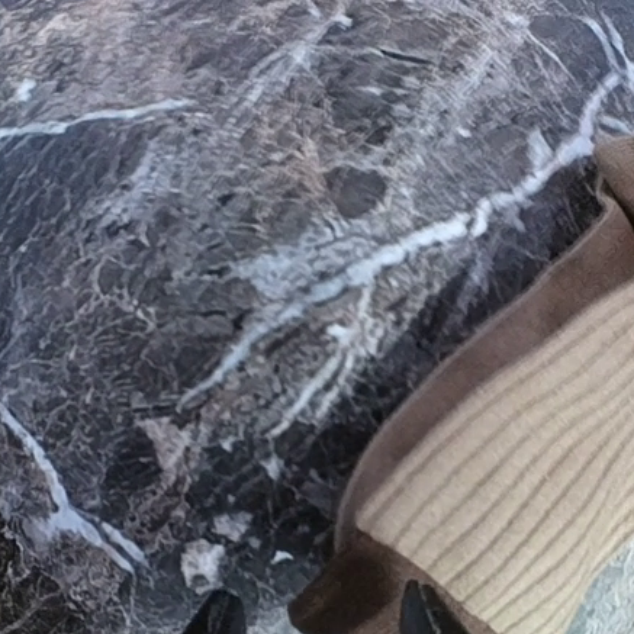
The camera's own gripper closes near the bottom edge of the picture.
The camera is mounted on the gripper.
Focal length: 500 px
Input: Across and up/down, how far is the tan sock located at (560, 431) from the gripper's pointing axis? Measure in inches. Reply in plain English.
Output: Aligning the claw with the tan sock located at (560, 431) in the gripper frame takes 2.2 in to the right and 0.9 in up.
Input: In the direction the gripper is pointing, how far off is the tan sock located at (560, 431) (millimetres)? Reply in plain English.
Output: For the fingertips to be even with the tan sock located at (560, 431), the arm must advance 27 mm.
